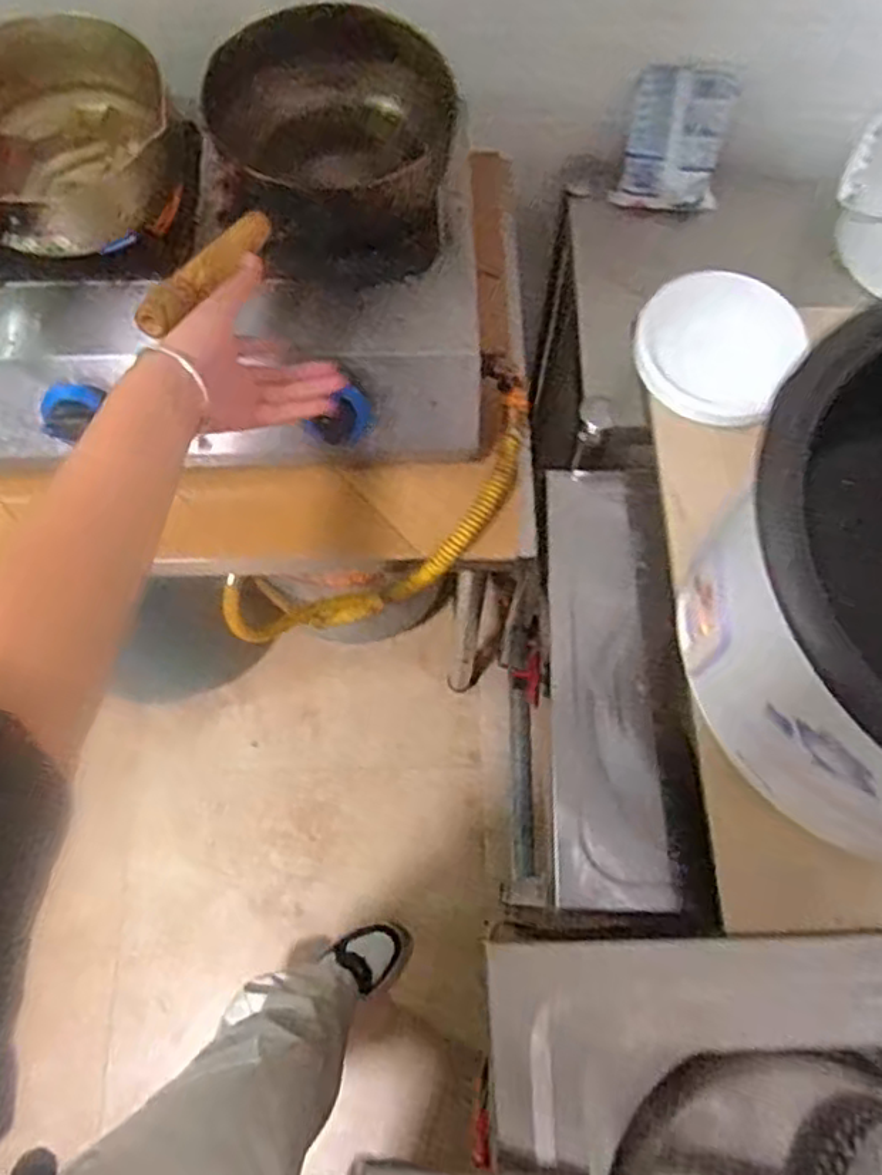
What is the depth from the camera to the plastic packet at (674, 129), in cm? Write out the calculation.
Edges: (693, 64), (659, 211)
Actual size parallel to the image plane ≈ 16.1 cm
Apparent size = √((693 - 659)² + (211 - 64)²) = 151 px
Focal length ≈ 810 px
Distance from the camera = focal length × actual size / apparent size = 810 × 16.1 / 151 = 86.4 cm
